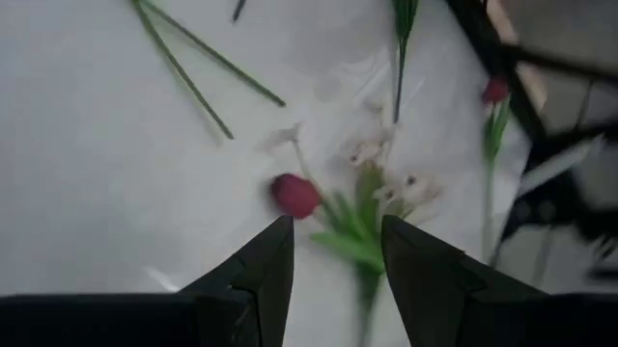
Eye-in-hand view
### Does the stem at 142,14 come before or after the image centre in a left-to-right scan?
before

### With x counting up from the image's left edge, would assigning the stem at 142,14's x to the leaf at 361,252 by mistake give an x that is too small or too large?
too small

